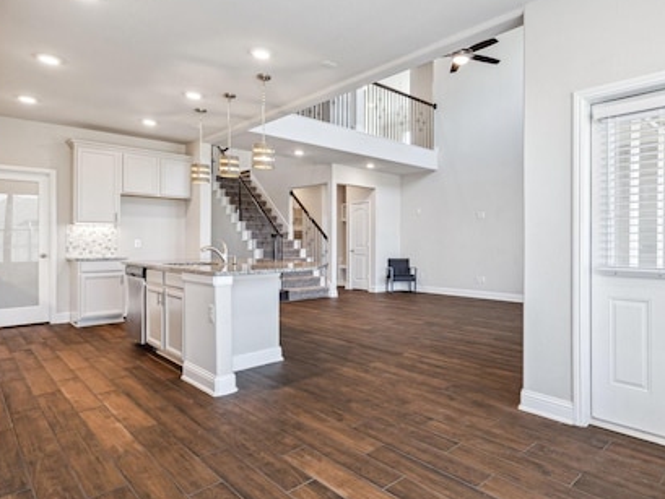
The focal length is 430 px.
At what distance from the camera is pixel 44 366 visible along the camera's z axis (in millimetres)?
4529

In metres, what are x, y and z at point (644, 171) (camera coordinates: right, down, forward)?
(1.91, -0.48, 2.36)

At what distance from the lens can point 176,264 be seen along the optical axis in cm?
475

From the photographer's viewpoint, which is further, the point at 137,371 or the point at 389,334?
the point at 389,334

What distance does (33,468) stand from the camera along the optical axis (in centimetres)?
255

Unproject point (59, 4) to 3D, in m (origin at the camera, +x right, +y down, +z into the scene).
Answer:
(-1.86, -1.72, 3.31)

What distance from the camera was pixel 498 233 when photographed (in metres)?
8.10

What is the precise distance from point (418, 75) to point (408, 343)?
7539 millimetres

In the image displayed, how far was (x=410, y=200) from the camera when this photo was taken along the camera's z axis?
32.6 ft

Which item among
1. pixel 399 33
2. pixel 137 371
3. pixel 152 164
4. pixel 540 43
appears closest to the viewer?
pixel 540 43

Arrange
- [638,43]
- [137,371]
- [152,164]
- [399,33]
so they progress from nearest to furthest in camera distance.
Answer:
[638,43] < [399,33] < [137,371] < [152,164]

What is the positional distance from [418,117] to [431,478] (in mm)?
8484

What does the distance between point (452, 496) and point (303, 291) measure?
22.9ft

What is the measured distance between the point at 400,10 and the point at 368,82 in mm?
1438

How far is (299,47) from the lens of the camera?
384 cm

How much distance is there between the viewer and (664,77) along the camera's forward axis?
85.3 inches

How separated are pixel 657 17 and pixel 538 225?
139 cm

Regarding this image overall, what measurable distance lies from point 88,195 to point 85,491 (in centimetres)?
530

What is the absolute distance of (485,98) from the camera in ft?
27.6

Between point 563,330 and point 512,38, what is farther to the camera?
point 512,38

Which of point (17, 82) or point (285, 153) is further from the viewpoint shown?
point (285, 153)

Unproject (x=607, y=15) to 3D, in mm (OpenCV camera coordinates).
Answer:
(1710, -1454, 2423)

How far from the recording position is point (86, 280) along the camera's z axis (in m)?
6.55
